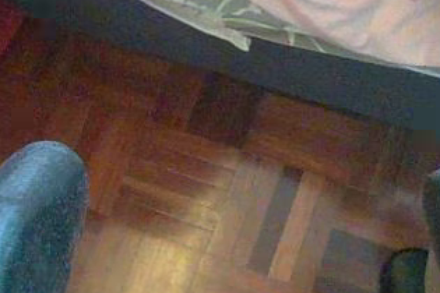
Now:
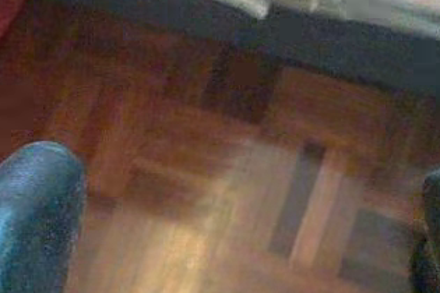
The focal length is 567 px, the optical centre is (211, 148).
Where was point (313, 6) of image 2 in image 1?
[291, 41]
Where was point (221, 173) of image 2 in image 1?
[205, 193]
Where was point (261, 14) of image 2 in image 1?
[244, 49]
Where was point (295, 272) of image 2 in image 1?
[273, 287]
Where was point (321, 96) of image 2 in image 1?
[300, 122]
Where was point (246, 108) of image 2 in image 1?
[229, 131]
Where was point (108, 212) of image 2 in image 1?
[97, 229]
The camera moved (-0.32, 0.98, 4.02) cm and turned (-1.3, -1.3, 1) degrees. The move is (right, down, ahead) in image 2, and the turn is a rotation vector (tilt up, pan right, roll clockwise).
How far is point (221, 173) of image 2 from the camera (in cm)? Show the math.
Match in image 1: (205, 193)
Lens distortion: small
With the camera's turn undone = (205, 193) rotated by (1.3, 1.3, -1) degrees = (219, 180)
Parallax in y = 180 - 173 = 7 px, too small to triangulate
Estimated depth ≈ 63.0 cm
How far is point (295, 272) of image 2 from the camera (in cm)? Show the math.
Match in image 1: (273, 287)
Lens distortion: small
With the camera's turn undone = (273, 287) rotated by (1.3, 1.3, -1) degrees = (288, 273)
Parallax in x = 288 - 295 = -7 px, too small to triangulate
Estimated depth ≈ 59.3 cm
